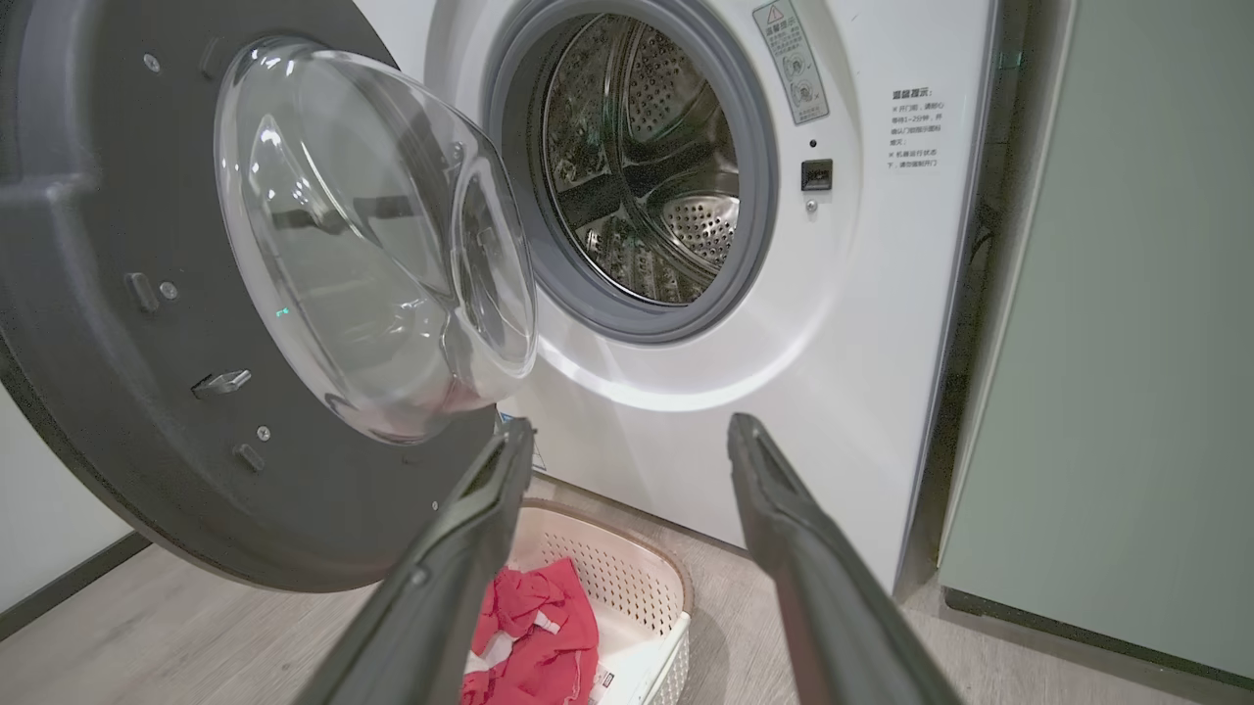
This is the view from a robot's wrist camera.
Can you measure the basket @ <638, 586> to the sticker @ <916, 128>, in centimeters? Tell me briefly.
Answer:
Straight-line distance, the basket @ <638, 586> to the sticker @ <916, 128>: 50.0 cm.
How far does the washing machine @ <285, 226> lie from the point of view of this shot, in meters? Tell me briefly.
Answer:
The distance between the lens and the washing machine @ <285, 226> is 0.235 m.
